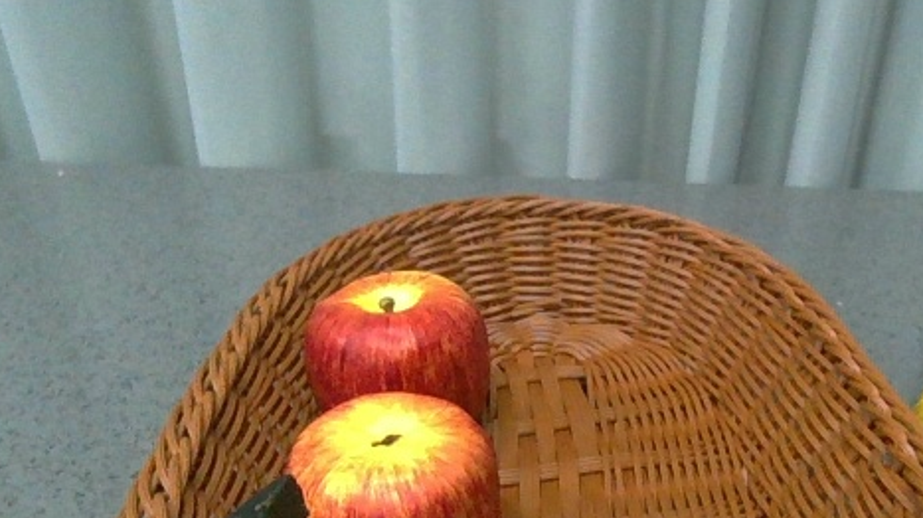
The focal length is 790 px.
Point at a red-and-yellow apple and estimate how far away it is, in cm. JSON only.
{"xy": [400, 331], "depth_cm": 28.6}
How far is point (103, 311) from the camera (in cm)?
43.7
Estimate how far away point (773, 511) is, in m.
0.29
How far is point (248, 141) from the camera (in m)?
0.64
